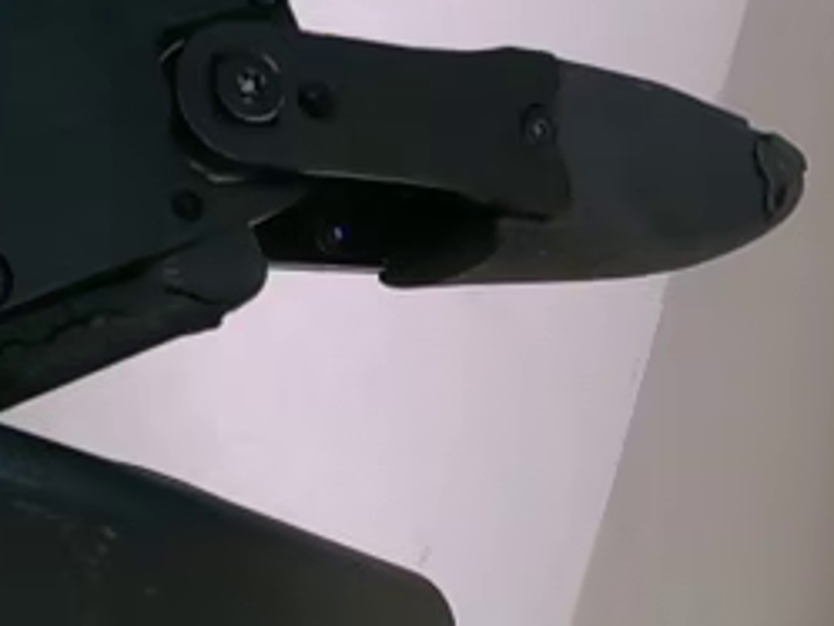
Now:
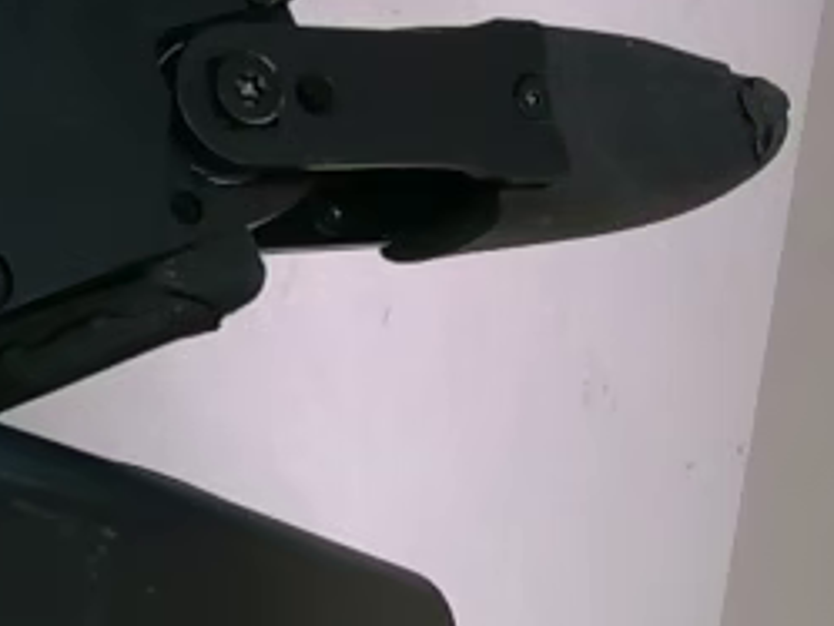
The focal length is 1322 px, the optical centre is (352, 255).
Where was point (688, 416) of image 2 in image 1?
[580, 332]
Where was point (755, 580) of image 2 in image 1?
[653, 514]
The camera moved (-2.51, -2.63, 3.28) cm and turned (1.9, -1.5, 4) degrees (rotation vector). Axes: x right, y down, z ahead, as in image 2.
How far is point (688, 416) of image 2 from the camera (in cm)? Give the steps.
Same point in image 1: (580, 332)
Lens distortion: small
Without the rotation = (580, 332) rotated by (-1.9, 1.5, -4) degrees = (623, 359)
Disparity in x = 623 − 688 = -65 px
Pixels from centre = 623 − 352 = 271 px
Depth = (focal length × move right − pixels from centre × move ahead) ÷ disparity = (1322 × (-2.51) − 271 × 3.28) ÷ (-65) = (-3318.22 − 888.88) ÷ (-65) = -4207.1 ÷ (-65) = 64.7 cm
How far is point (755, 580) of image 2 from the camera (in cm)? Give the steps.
Same point in image 1: (653, 514)
Lens distortion: small
Without the rotation = (653, 514) rotated by (-1.9, 1.5, -4) degrees = (711, 538)
Disparity in x = 711 − 755 = -44 px
Pixels from centre = 711 − 352 = 359 px
Depth = (focal length × move right − pixels from centre × move ahead) ÷ disparity = (1322 × (-2.51) − 359 × 3.28) ÷ (-44) = (-3318.22 − 1177.52) ÷ (-44) = -4495.74 ÷ (-44) = 102.2 cm
